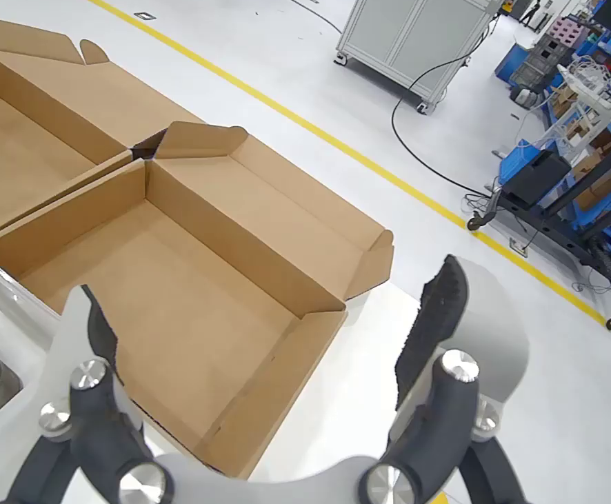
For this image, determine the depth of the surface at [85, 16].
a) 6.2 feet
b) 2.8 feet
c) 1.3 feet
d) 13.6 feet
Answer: a
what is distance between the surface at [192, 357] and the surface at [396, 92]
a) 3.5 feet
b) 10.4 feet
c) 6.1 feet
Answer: b
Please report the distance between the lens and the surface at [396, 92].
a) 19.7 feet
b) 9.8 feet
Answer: b
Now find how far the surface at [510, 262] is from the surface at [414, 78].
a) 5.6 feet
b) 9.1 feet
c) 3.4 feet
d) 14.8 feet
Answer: a
